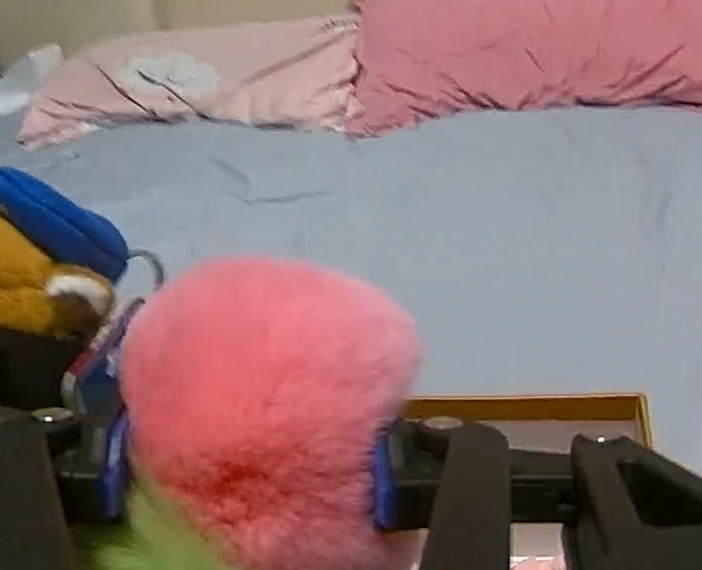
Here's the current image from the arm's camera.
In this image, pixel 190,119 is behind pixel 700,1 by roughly 175 mm.
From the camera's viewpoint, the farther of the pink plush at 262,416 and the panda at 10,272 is the panda.
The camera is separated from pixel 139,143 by 1084 mm.
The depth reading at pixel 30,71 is 1365 mm.
